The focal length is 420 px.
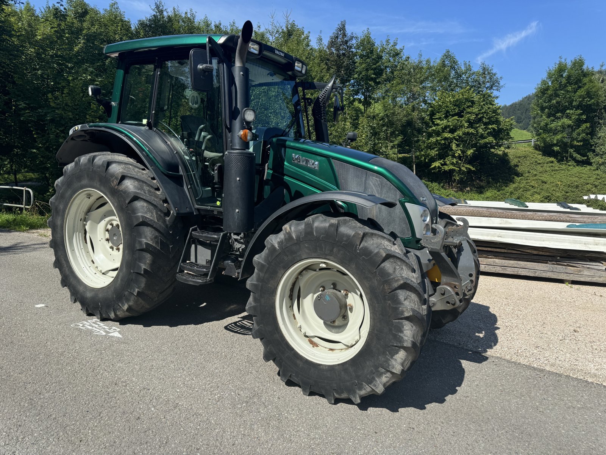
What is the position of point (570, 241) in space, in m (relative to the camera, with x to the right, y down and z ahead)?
(4.10, 0.22, 6.38)

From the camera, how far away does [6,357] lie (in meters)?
3.33

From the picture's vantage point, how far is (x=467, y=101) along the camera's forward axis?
35.8 metres

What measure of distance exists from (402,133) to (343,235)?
33.3 m

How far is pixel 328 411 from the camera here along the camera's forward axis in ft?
9.22

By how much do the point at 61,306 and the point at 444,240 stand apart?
4022 millimetres

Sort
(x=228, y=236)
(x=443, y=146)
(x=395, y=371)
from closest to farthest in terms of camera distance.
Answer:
(x=395, y=371) < (x=228, y=236) < (x=443, y=146)

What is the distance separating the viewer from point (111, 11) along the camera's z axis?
32500 mm

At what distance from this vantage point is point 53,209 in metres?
4.57

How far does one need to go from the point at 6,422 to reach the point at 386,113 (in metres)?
31.6

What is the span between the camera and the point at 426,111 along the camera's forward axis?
1422 inches

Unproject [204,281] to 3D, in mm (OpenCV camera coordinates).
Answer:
(-889, 483, 3754)

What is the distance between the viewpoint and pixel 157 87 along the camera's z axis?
4336 millimetres

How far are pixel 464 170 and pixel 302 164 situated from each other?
33.4 meters

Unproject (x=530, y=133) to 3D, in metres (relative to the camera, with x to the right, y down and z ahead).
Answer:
(27.83, -11.53, 51.03)

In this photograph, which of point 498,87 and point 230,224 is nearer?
point 230,224

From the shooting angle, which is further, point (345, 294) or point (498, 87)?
point (498, 87)

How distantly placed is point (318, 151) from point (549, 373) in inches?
106

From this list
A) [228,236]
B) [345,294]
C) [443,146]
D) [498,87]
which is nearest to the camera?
[345,294]

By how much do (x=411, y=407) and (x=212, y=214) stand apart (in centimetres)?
245

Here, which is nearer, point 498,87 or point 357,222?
point 357,222

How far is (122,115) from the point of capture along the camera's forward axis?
4801mm

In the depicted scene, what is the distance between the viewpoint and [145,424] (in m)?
2.58
